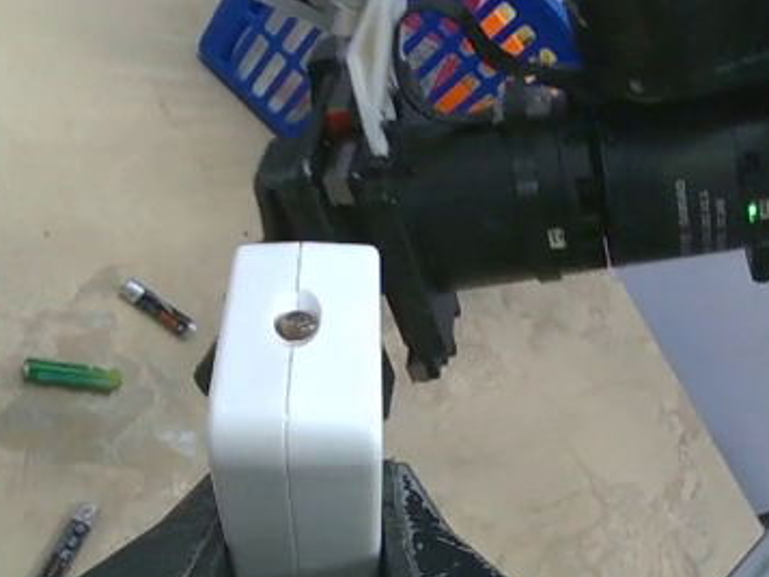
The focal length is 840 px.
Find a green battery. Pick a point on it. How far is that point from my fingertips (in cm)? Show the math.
Where the fingertips would meet: at (318, 472), depth ~ 14.8 cm
Green battery: at (42, 371), depth ~ 36.7 cm
Ahead = object depth - fingertip depth = 36.7 - 14.8 = 21.9 cm
Right of the fingertips ~ -13.3 cm
Down from the fingertips ~ -0.8 cm
Distance = sqrt(ahead**2 + right**2 + down**2) = sqrt(21.9**2 + (-13.3)**2 + (-0.8)**2) = 25.6 cm
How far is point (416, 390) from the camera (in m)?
0.535
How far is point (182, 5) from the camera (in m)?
0.569
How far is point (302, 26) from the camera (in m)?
0.507
